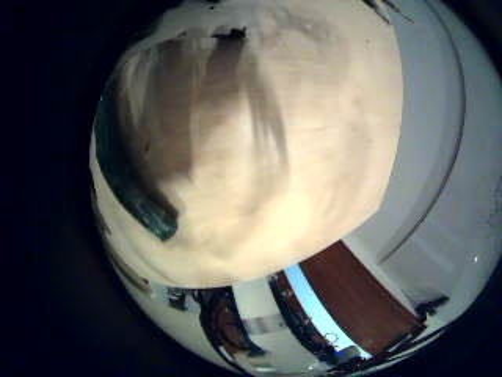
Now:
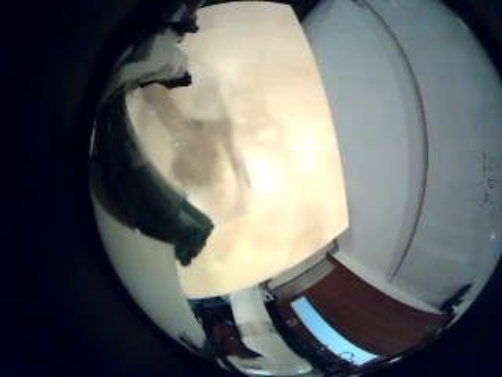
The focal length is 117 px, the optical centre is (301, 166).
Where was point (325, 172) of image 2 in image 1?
[388, 140]
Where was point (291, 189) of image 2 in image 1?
[351, 158]
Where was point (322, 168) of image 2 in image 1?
[387, 135]
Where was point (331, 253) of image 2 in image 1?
hidden
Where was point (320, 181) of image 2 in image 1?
[381, 152]
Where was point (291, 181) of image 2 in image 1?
[354, 145]
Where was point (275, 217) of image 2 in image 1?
[318, 202]
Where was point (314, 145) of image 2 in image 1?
[388, 97]
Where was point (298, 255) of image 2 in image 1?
[326, 244]
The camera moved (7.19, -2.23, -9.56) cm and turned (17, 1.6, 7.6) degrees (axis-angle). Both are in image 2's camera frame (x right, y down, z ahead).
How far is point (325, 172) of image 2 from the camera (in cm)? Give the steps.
Same point in image 1: (388, 140)
Lens distortion: too large to triangulate
Depth ≈ 25.9 cm
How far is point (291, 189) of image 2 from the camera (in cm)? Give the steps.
Same point in image 1: (351, 158)
Lens distortion: small
Corrected for the turn = (351, 158) rotated by (-17, -1.6, -7.6) degrees = (349, 187)
Shift in x = 349 - 291 = 58 px
Pixels from centre = 349 - 301 = 48 px
Depth = (focal length · move right - pixels from centre · move ahead) / shift = (117 · 7.19 - 48 · (-9.56)) / 58 = (841.23 - (-458.88)) / 58 = 1300.11 / 58 = 22.4 cm
